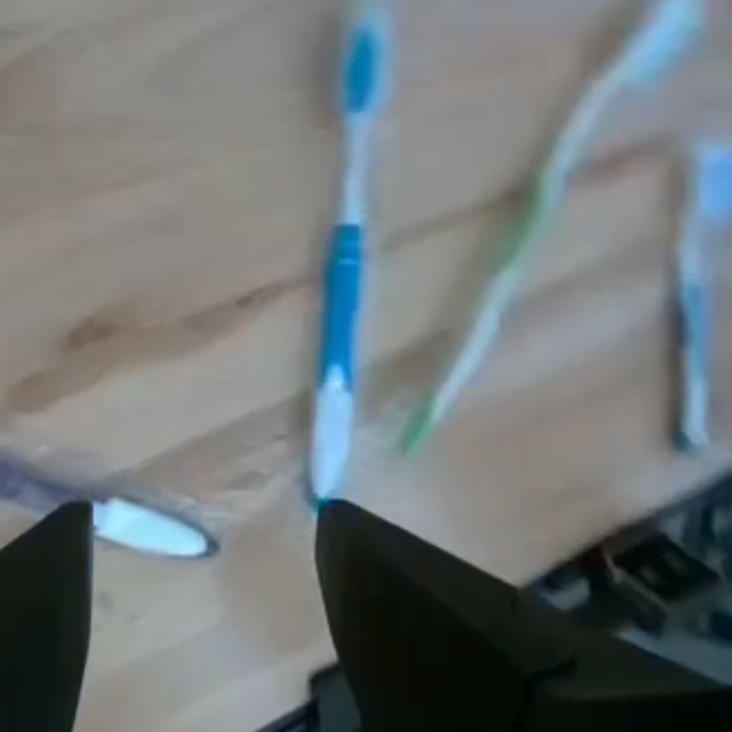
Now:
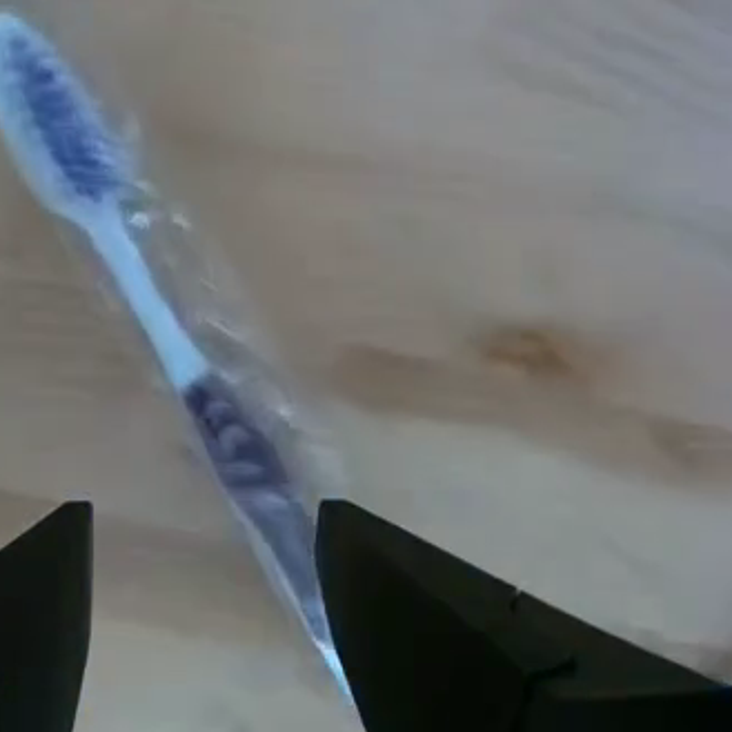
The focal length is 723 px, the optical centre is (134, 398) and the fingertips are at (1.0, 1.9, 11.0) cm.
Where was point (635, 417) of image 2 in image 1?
[167, 325]
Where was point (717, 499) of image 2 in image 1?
[232, 335]
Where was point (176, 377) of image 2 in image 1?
out of view
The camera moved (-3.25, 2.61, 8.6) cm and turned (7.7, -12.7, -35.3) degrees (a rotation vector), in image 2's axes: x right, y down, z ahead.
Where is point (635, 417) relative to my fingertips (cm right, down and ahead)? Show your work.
Same point in image 1: (167, 325)
Lens distortion: small
With the camera's turn undone = (167, 325) rotated by (-7.7, 12.7, 35.3) degrees = (330, 499)
Disparity in x = 330 - 635 = -305 px
Pixels from centre = 330 - 134 = 196 px
Depth = (focal length × move right - pixels from centre × move ahead) / disparity = (723 × (-3.25) - 196 × 8.6) / (-305) = (-2349.75 - 1685.6) / (-305) = -4035.35 / (-305) = 13.2 cm
Right of the camera ≈ 9.3 cm
Down from the camera ≈ 0.3 cm
Offset = (right, down, depth) - fingertips = (9.3, 0.3, 13.2) - (1.0, 1.9, 11.0) = (8.3, -1.6, 2.2) cm
Between the fingers? no
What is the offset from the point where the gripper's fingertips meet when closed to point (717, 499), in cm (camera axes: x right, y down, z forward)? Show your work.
Same point in image 1: (232, 335)
Lens distortion: small
With the camera's turn undone = (232, 335) rotated by (-7.7, 12.7, 35.3) degrees = (384, 548)
Disparity in x = 384 - 717 = -333 px
Pixels from centre = 384 - 134 = 250 px
Depth = (focal length × move right - pixels from centre × move ahead) / disparity = (723 × (-3.25) - 250 × 8.6) / (-333) = (-2349.75 - 2150) / (-333) = -4499.75 / (-333) = 13.5 cm
Right of the camera = (x - centre x) × depth / focal length = (717 - 134) × 13.5 / 723 = 10.9 cm
Down from the camera = (y - centre y) × depth / focal length = (499 - 398) × 13.5 / 723 = 1.9 cm
Offset = (right, down, depth) - fingertips = (10.9, 1.9, 13.5) - (1.0, 1.9, 11.0) = (9.9, 0.0, 2.5) cm
Between the fingers? no
